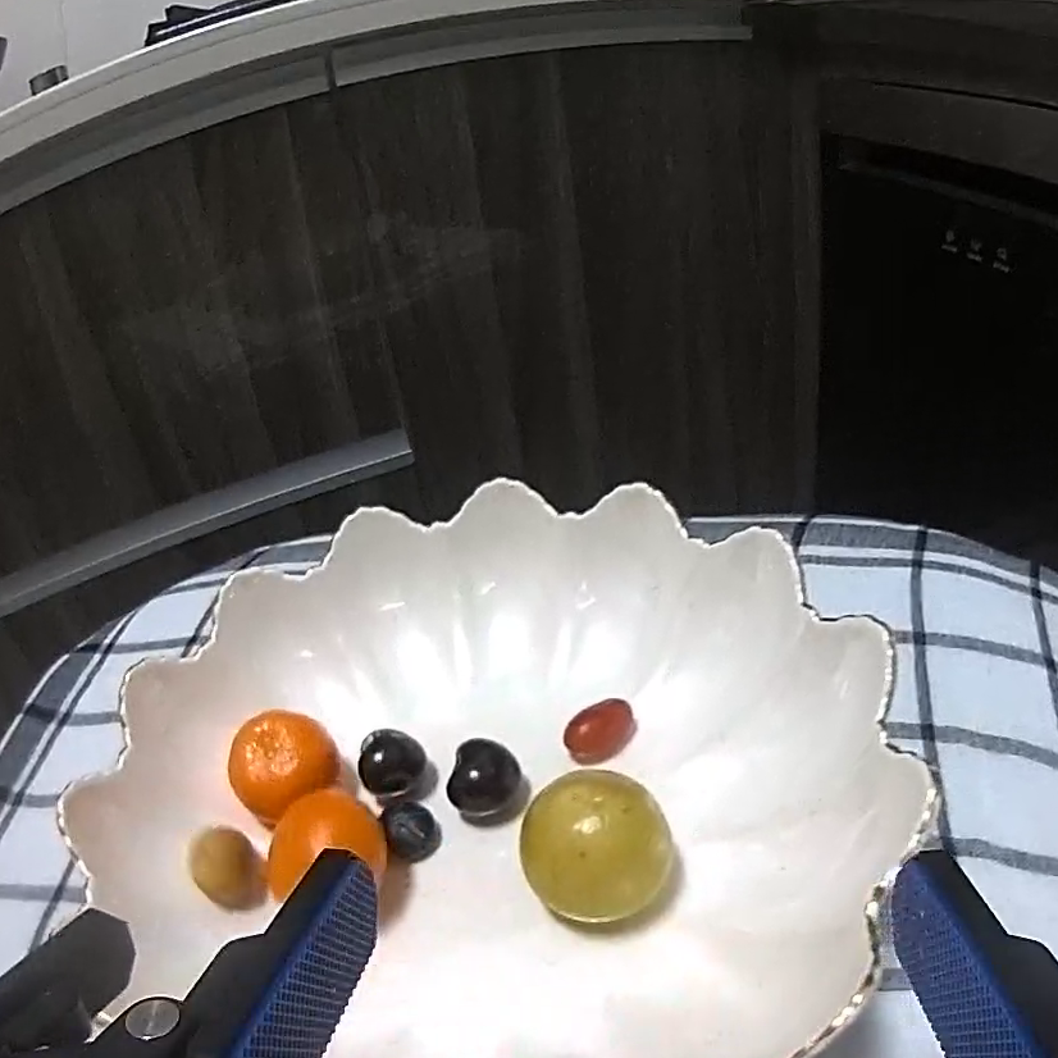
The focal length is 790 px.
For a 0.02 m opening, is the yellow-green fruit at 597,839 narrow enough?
no
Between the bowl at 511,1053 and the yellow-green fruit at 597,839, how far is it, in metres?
0.073
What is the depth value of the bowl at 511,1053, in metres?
0.215
